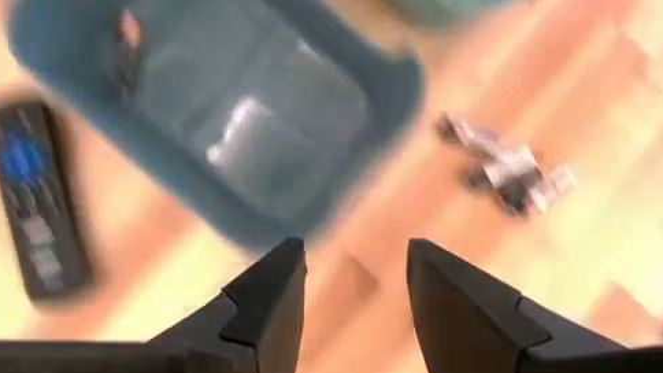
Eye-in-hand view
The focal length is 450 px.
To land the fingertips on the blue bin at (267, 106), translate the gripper 4.6 cm to the left, 0.2 cm up and 21.0 cm forward.
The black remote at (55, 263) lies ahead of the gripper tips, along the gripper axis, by 15.2 cm.
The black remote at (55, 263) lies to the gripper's left.
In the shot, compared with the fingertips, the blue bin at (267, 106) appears higher.
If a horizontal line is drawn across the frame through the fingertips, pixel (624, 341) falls below it.
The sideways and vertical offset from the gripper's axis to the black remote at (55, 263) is 18.0 cm to the left and 8.9 cm down.
